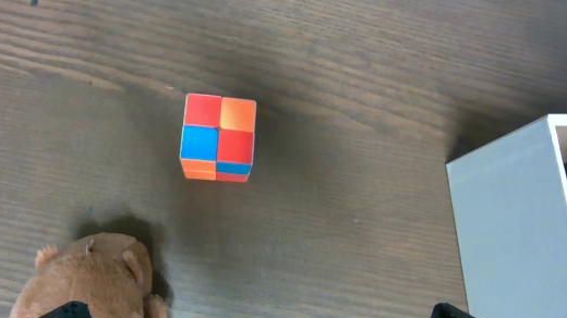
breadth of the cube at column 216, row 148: 4.8 cm
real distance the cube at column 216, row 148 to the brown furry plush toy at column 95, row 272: 10.8 cm
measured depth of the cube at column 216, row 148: 24.2 cm
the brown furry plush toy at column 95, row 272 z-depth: 19.5 cm
